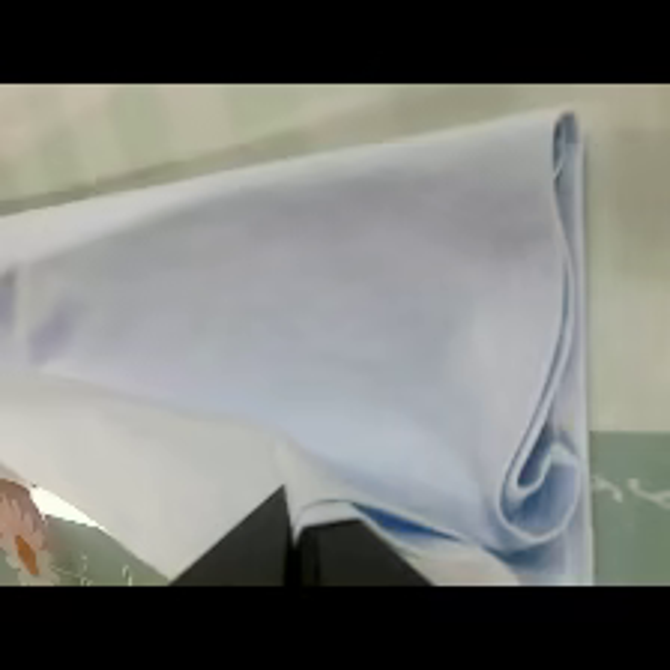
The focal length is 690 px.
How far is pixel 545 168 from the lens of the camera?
0.641 feet

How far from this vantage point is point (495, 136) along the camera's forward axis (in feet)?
0.656

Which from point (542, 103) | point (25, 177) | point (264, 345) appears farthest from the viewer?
point (25, 177)

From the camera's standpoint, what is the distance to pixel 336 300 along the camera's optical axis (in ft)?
0.831

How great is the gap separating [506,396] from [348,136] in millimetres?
106

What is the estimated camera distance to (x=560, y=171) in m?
0.197

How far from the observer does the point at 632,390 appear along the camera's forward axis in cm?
20.2

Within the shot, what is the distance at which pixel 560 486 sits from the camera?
22.3 centimetres

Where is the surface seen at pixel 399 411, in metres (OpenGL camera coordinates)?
(0.040, -0.014, -0.251)

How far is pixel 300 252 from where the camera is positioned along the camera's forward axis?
25.6 centimetres

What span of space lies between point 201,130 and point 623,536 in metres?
0.226

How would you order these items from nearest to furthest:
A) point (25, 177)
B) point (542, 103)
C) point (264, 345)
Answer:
point (542, 103) < point (264, 345) < point (25, 177)

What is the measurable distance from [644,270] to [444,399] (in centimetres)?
7.6

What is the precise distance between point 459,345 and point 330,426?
0.065 m

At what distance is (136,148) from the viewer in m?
0.330

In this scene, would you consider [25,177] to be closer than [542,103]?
No

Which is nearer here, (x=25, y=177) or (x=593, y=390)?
(x=593, y=390)

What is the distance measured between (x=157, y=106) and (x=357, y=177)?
0.128 m

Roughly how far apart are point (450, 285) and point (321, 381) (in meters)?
0.067

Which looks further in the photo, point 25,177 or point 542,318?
point 25,177

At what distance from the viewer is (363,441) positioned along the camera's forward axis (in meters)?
0.263

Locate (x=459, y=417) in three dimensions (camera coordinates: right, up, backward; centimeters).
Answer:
(5.8, -1.6, -23.7)

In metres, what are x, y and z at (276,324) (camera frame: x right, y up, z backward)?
(-0.006, 0.019, -0.275)
